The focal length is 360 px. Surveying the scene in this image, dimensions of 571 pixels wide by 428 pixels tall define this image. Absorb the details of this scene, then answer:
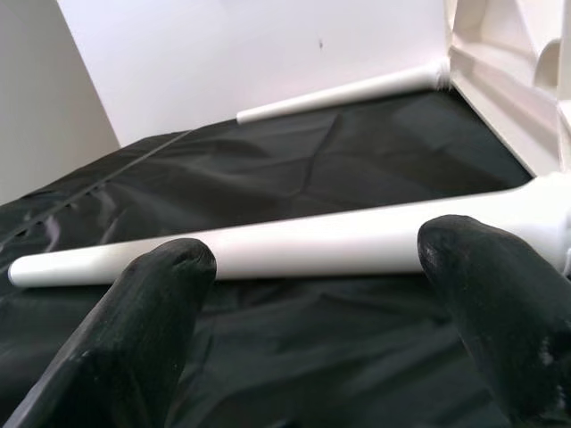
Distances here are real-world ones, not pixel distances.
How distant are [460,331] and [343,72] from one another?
0.576 m

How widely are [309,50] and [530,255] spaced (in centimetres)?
59.6

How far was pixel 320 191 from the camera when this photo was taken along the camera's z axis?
0.928ft

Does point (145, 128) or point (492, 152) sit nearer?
point (492, 152)

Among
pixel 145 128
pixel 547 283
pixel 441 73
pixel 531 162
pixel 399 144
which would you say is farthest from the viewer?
pixel 145 128

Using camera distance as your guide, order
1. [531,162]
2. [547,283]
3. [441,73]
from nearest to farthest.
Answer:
[547,283], [531,162], [441,73]

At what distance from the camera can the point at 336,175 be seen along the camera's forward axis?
0.305m

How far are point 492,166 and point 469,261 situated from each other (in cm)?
21.0

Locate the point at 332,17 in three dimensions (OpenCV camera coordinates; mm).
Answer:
(71, -307, 568)

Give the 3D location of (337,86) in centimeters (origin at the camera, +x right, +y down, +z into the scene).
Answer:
(8.5, -21.1, 60.7)

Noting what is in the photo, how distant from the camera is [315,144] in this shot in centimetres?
41.6

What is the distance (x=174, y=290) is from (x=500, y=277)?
0.215 feet

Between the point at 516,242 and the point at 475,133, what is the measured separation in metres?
0.288

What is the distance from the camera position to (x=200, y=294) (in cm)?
9.3

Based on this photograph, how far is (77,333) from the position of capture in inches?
2.46

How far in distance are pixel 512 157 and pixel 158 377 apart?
278 mm

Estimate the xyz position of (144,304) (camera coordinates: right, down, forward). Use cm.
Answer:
(-2.7, 1.8, 6.7)

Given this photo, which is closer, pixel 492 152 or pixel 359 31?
pixel 492 152

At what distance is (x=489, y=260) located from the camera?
0.237 feet

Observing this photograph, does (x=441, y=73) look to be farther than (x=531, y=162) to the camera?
Yes

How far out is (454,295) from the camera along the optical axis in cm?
8.4

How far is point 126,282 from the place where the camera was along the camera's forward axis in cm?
7.2

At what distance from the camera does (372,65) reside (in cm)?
57.9
